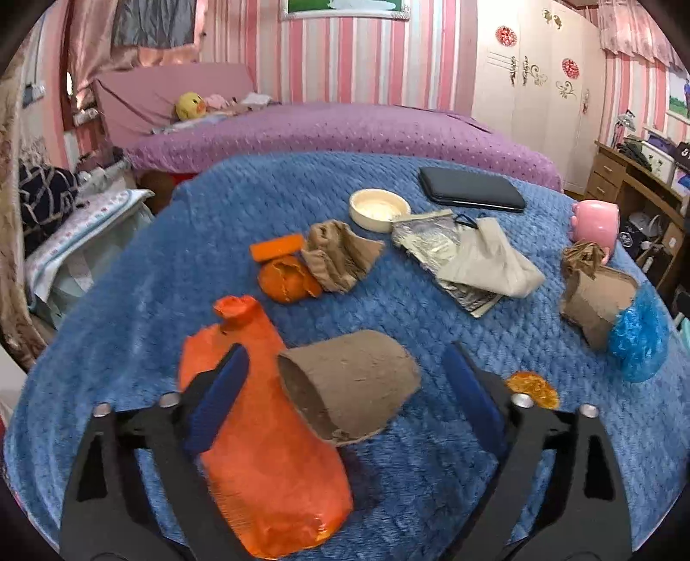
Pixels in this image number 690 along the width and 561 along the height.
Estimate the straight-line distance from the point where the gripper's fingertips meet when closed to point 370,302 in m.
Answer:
0.057

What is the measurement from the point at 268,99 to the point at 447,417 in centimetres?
297.3

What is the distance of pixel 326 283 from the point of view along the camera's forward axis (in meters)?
0.174

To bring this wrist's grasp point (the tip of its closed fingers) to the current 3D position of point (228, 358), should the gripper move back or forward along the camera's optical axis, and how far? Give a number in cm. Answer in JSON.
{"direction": "back", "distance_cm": 3.5}

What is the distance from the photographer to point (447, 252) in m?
0.215

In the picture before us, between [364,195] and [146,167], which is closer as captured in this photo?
[364,195]

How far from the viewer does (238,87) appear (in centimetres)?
201.3

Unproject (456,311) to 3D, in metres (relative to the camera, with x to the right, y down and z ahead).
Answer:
(0.079, 0.026, 0.175)

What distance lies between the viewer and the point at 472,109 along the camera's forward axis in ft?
5.784

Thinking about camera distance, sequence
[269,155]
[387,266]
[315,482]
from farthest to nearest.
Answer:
[269,155], [387,266], [315,482]

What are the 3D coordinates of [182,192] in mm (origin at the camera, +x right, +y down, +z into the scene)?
(-219, -110, 300)

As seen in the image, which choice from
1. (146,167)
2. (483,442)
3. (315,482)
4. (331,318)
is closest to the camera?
(483,442)

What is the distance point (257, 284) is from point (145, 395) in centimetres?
11.2

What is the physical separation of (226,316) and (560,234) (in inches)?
15.72

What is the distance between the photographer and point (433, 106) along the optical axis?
2.284 m

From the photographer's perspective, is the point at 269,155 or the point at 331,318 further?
the point at 269,155

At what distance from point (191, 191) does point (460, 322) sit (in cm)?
33.9

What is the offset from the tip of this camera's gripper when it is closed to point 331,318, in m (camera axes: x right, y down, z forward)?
(-0.008, -0.007, 0.039)

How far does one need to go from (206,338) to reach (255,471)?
0.082 m

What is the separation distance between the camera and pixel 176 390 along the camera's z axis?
108 mm

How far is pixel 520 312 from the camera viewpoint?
17.1 centimetres

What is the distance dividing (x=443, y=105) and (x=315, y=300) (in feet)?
9.654

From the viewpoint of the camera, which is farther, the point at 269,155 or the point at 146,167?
the point at 146,167

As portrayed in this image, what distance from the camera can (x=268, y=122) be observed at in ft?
3.435

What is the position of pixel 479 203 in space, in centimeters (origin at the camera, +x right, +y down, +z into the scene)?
(17.2, -9.1, 30.1)

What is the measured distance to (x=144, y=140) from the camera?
0.992 metres

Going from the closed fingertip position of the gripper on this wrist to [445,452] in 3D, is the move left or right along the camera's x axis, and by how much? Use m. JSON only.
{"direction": "right", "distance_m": 0.046}
